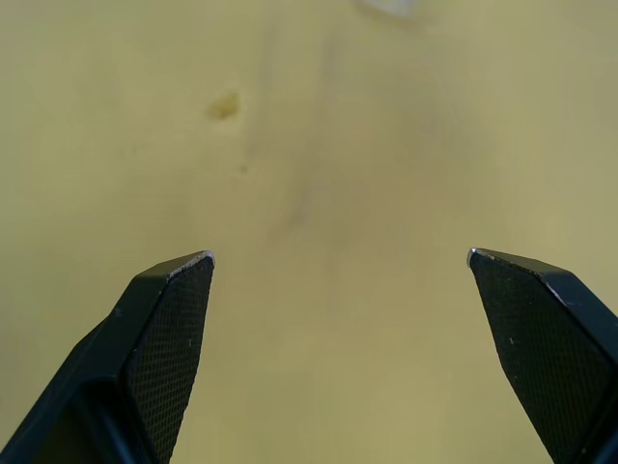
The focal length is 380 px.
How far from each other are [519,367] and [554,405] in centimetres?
1.2

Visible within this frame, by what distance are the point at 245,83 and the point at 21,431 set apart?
0.157 metres

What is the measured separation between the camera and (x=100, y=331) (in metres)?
0.063

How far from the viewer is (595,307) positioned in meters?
0.065

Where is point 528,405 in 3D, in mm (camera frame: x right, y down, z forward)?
(46, 36, 77)

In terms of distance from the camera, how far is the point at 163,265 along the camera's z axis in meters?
0.084

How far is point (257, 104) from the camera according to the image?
17.3cm

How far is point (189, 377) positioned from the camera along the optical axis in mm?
82

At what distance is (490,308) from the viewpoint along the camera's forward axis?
9.4 cm

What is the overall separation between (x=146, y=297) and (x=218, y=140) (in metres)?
0.113

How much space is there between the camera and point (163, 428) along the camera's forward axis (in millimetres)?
67

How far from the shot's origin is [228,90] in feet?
0.570

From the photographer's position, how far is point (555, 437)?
68 mm

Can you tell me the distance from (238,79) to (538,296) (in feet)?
0.505

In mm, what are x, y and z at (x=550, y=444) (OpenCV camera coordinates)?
(46, 40, 70)

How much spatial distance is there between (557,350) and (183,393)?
0.074 meters

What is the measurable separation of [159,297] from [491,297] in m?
0.077

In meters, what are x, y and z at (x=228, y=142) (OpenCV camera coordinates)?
(-0.036, -0.040, 0.168)
